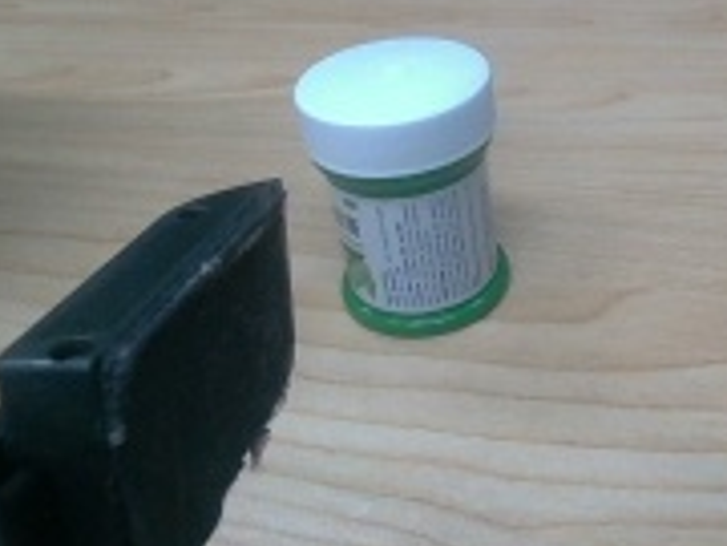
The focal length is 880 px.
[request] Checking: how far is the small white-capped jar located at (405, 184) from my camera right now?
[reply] 17.3 cm.
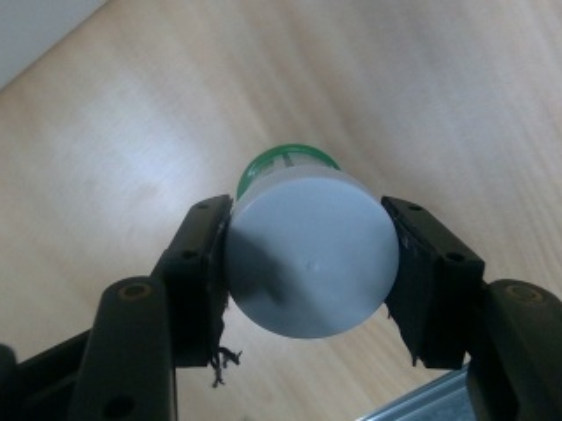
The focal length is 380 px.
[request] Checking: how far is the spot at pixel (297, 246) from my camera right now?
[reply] 8.5 cm.
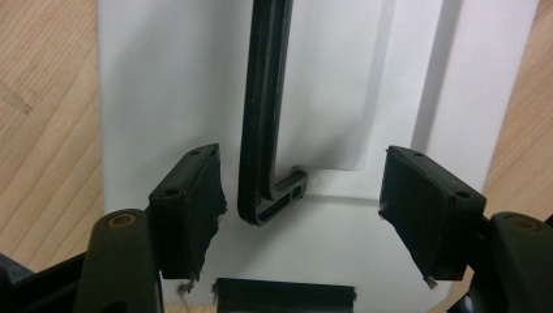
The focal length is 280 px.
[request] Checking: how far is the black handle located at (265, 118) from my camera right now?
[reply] 8.8 cm.
